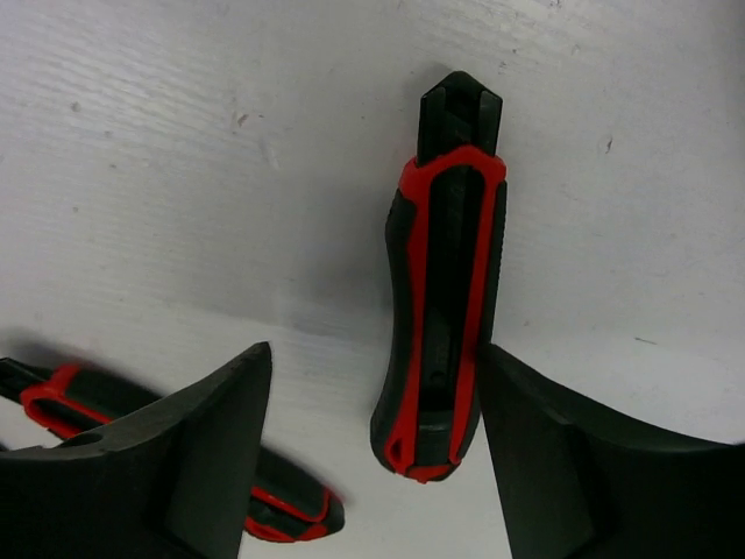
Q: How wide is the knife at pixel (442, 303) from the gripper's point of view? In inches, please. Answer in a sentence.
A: In reality, the knife at pixel (442, 303) is 1.3 in wide.
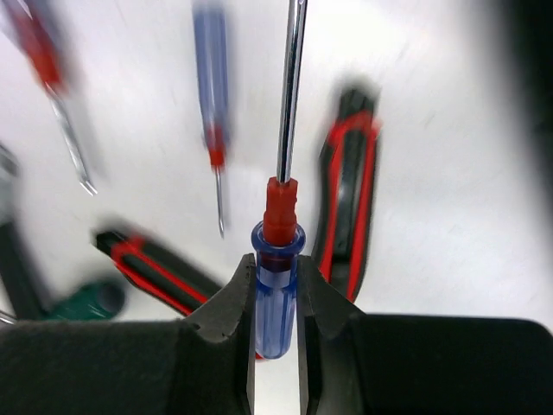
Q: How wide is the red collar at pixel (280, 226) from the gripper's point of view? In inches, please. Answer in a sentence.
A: In reality, the red collar at pixel (280, 226) is 0.4 in wide.
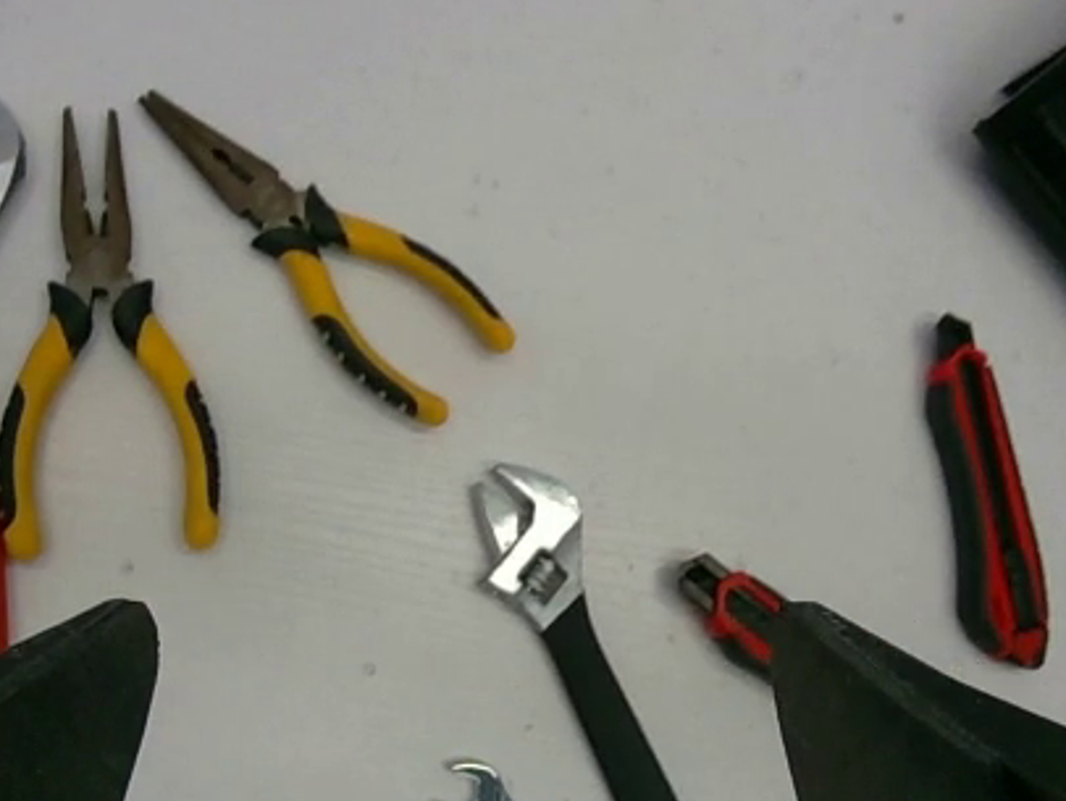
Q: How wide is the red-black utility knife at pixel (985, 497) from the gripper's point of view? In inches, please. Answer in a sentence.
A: In reality, the red-black utility knife at pixel (985, 497) is 1.3 in wide.
